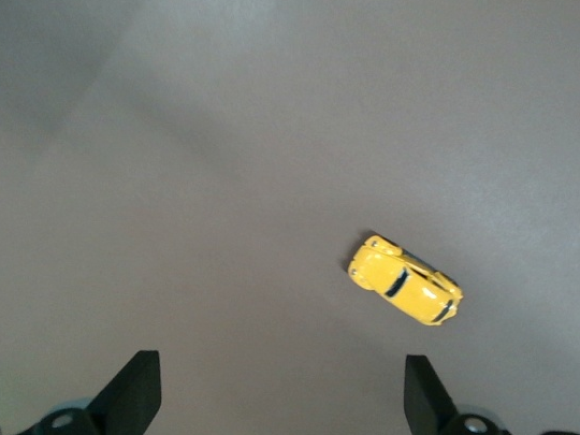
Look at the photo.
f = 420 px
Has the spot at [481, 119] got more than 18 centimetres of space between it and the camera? Yes
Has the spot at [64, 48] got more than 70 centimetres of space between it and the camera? No
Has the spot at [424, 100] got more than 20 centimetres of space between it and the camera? Yes
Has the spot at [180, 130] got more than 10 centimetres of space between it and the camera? Yes
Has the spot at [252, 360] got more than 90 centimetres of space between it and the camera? No
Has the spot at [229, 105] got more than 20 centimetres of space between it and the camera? Yes
